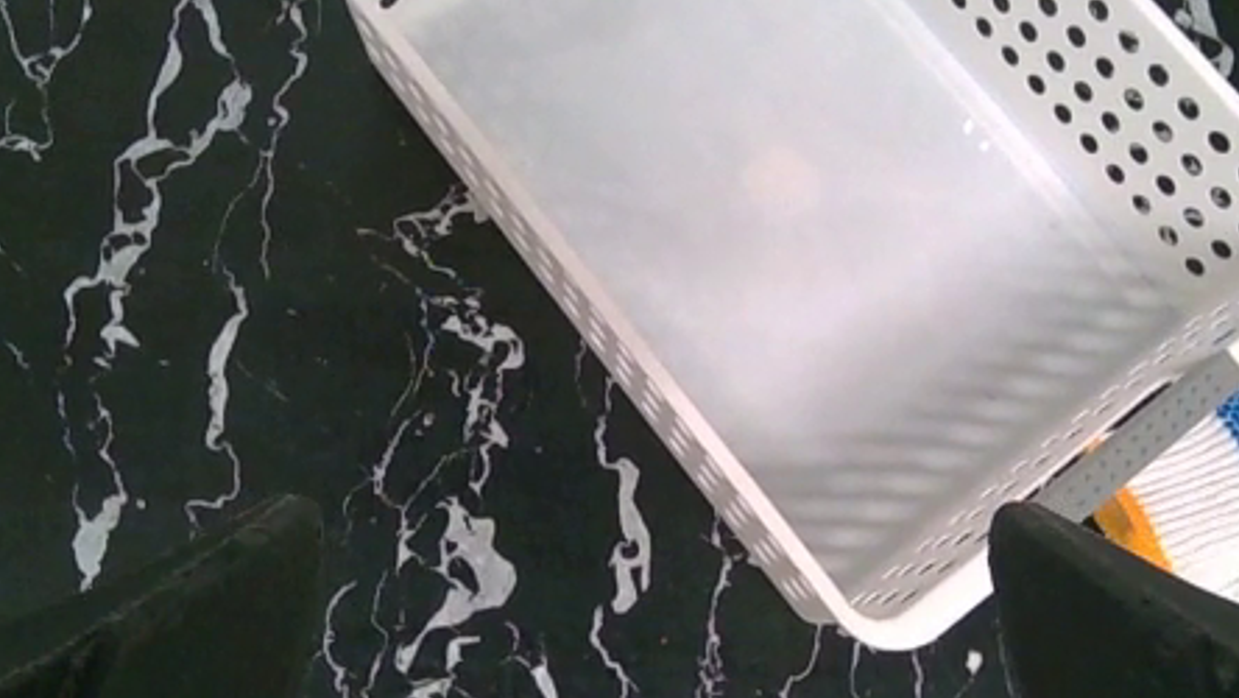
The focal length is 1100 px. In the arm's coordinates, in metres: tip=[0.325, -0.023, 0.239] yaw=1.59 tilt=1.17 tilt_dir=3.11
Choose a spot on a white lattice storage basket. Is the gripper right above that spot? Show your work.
White lattice storage basket: at (858, 160)
Spot straight below the gripper: (583, 638)
Offset right in the picture ≈ 0.099 m
Offset up in the picture ≈ 0.179 m
Picture right, in the arm's axes = (cos(yaw), sin(yaw)) = (cos(1.59), sin(1.59)) = (-0.019, 1.000)
Picture up, in the arm's axes = (-sin(yaw), cos(yaw)) = (-1.000, -0.019)
Move = offset right * picture right + offset up * picture up = 0.099 * (-0.019, 1.000) + 0.179 * (-1.000, -0.019) = (-0.181, 0.096) m
Goal = tip + move = (0.325, -0.023) + (-0.181, 0.096) = (0.144, 0.073) m
Distance to move = sqrt((-0.181)^2 + 0.096^2) = 0.205 m
Lined up (within 0.02 m)? 0.205 >= 0.02, so no
